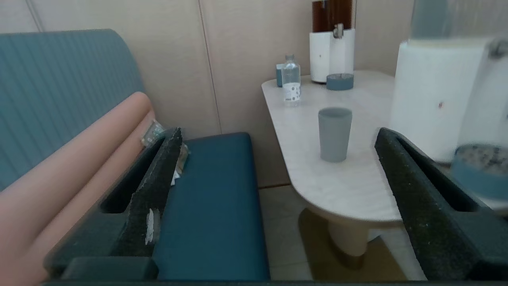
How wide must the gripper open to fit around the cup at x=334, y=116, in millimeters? 66 millimeters
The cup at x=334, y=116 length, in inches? That's around 5.1 inches.
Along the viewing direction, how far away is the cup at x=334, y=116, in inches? Roughly 24.0 inches.
